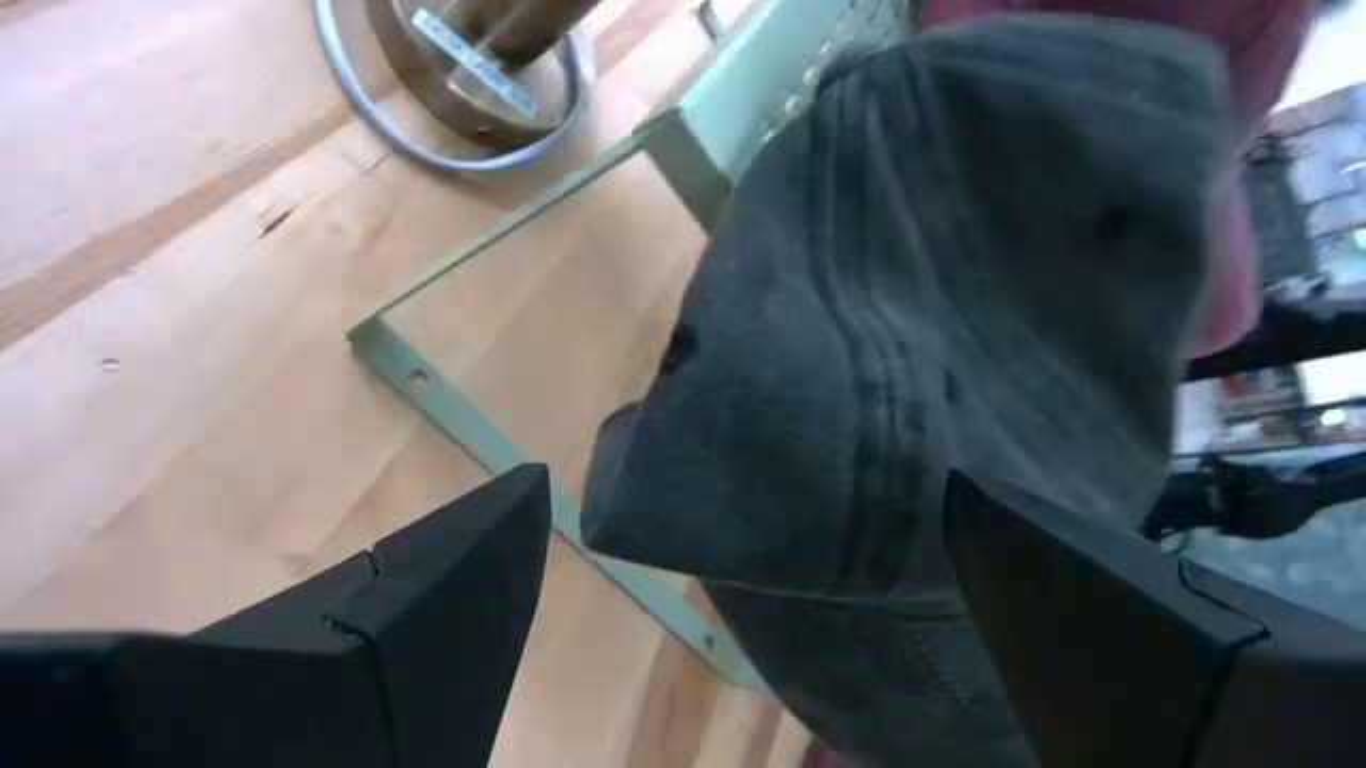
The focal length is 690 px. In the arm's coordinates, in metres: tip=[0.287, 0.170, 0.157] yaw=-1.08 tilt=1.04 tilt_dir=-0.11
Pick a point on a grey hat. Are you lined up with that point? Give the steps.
Grey hat: pixel (946, 297)
Where the gripper would land if lowered vertically: (748, 510)
Gap right in the image ~ 0.033 m
Gap up in the image ~ 0.044 m
Image right, in the arm's axes = (cos(yaw), sin(yaw)) = (cos(-1.08), sin(-1.08)) = (0.471, -0.882)
Image up, in the arm's axes = (-sin(yaw), cos(yaw)) = (0.882, 0.471)
Move = gap right * image right + gap up * image up = 0.033 * (0.471, -0.882) + 0.044 * (0.882, 0.471) = (0.054, -0.008) m
Goal = tip + move = (0.287, 0.170) + (0.054, -0.008) = (0.341, 0.162) m
Distance to move = sqrt(0.054**2 + (-0.008)**2) = 0.055 m
Lined up (within 0.02 m)? 0.055 >= 0.02, so no
